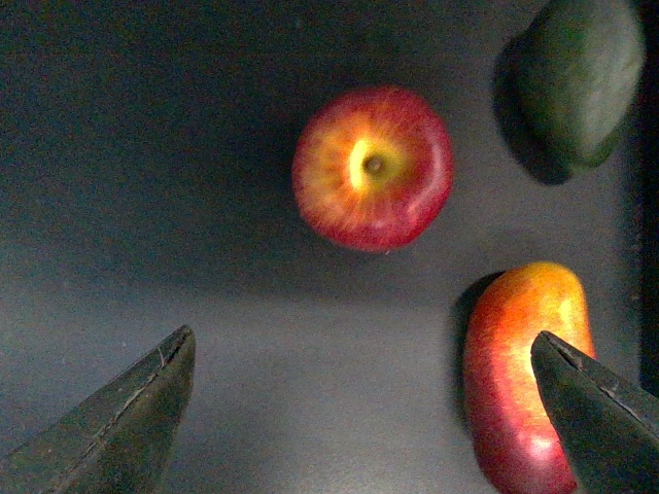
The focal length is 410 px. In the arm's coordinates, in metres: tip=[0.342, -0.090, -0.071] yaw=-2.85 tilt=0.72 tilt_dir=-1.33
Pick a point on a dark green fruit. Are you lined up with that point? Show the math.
Dark green fruit: at (582, 83)
Going straight down, the gripper lands at: (329, 336)
Error right in the picture: about 0.123 m
Error up in the picture: about 0.128 m
Picture right, in the arm's axes = (cos(yaw), sin(yaw)) = (cos(-2.85), sin(-2.85)) = (-0.958, -0.287)
Picture up, in the arm's axes = (-sin(yaw), cos(yaw)) = (0.287, -0.958)
Move = error right * picture right + error up * picture up = 0.123 * (-0.958, -0.287) + 0.128 * (0.287, -0.958) = (-0.081, -0.158) m
Goal = tip + move = (0.342, -0.090) + (-0.081, -0.158) = (0.261, -0.248) m
Distance to move = sqrt((-0.081)^2 + (-0.158)^2) = 0.178 m
Lined up (within 0.02 m)? 0.178 >= 0.02, so no
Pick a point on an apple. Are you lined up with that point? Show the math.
Apple: at (373, 168)
Going straight down, the gripper lands at: (329, 336)
Error right in the picture: about 0.014 m
Error up in the picture: about 0.074 m
Picture right, in the arm's axes = (cos(yaw), sin(yaw)) = (cos(-2.85), sin(-2.85)) = (-0.958, -0.287)
Picture up, in the arm's axes = (-sin(yaw), cos(yaw)) = (0.287, -0.958)
Move = error right * picture right + error up * picture up = 0.014 * (-0.958, -0.287) + 0.074 * (0.287, -0.958) = (0.008, -0.075) m
Goal = tip + move = (0.342, -0.090) + (0.008, -0.075) = (0.350, -0.165) m
Distance to move = sqrt(0.008^2 + (-0.075)^2) = 0.075 m
Lined up (within 0.02 m)? 0.075 >= 0.02, so no
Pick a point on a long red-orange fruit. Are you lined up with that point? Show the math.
Long red-orange fruit: at (520, 372)
Going straight down, the gripper lands at: (329, 336)
Error right in the picture: about 0.089 m
Error up in the picture: about -0.015 m
Picture right, in the arm's axes = (cos(yaw), sin(yaw)) = (cos(-2.85), sin(-2.85)) = (-0.958, -0.287)
Picture up, in the arm's axes = (-sin(yaw), cos(yaw)) = (0.287, -0.958)
Move = error right * picture right + error up * picture up = 0.089 * (-0.958, -0.287) + (-0.015) * (0.287, -0.958) = (-0.090, -0.011) m
Goal = tip + move = (0.342, -0.090) + (-0.090, -0.011) = (0.252, -0.101) m
Distance to move = sqrt((-0.090)^2 + (-0.011)^2) = 0.091 m
Lined up (within 0.02 m)? 0.091 >= 0.02, so no
